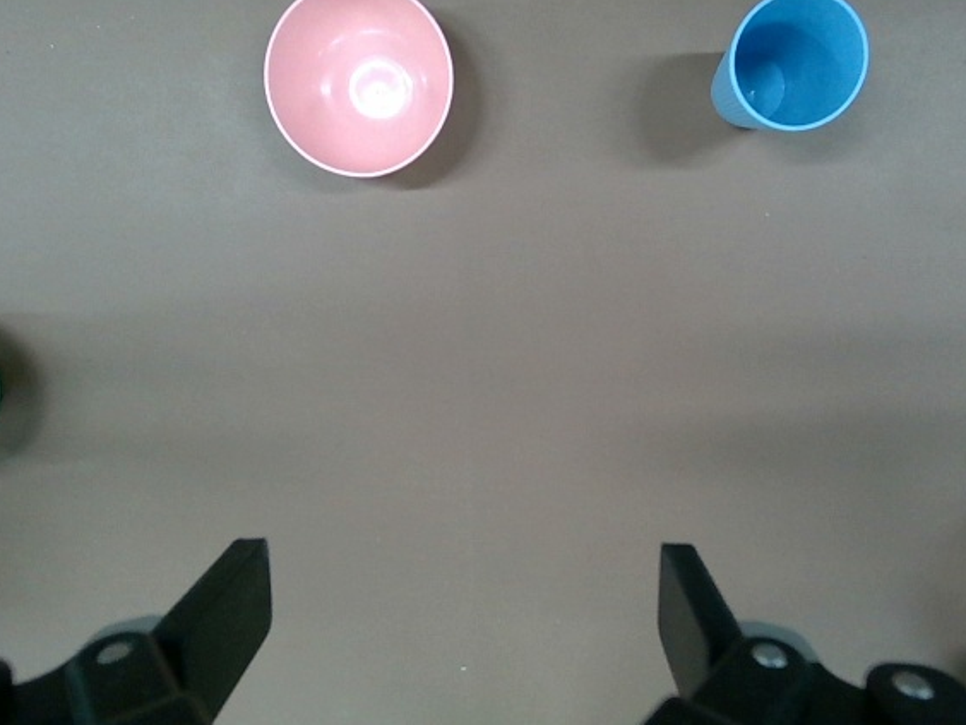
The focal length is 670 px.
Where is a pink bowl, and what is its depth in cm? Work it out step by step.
Location: (360, 65)
Edge pixels: (290, 8), (427, 145)
Size in pixels = sqrt((427 - 290)^2 + (145 - 8)^2) = 194 px
True size ≈ 13.3 cm
Depth = focal length * true size / size in pixels = 670 * 13.3 / 194 = 45.9 cm
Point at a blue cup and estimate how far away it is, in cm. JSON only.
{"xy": [793, 65], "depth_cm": 47.6}
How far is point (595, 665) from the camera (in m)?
0.58
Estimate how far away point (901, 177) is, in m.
0.51
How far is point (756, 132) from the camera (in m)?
0.51
